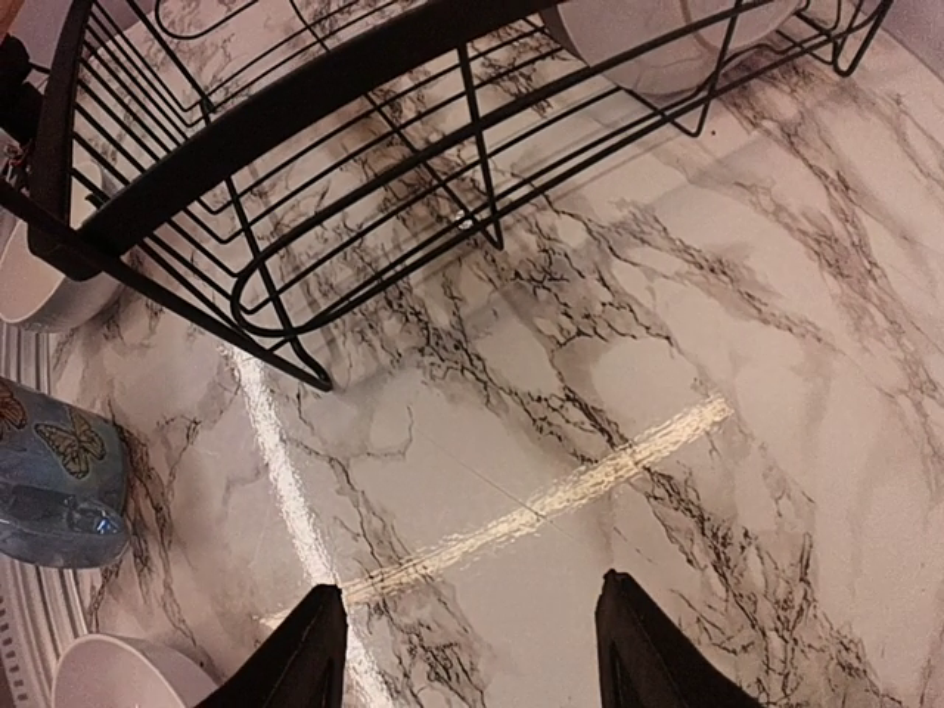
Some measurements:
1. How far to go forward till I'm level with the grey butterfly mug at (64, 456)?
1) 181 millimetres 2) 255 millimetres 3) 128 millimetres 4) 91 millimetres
4
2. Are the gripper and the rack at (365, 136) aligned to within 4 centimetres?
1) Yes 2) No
2
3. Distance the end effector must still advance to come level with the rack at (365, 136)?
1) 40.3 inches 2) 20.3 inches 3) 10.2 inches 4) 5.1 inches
3
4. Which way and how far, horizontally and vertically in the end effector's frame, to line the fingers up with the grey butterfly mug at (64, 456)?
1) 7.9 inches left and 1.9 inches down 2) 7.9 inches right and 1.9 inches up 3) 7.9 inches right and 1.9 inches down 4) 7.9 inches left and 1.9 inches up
1
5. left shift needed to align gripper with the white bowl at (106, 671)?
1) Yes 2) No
1
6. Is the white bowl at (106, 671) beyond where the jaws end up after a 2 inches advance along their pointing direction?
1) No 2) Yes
1
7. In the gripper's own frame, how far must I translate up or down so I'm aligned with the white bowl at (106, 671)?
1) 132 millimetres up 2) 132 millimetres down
2
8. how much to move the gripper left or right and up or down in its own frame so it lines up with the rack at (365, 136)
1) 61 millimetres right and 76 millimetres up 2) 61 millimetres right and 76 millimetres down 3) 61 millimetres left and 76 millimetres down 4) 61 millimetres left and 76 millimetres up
4
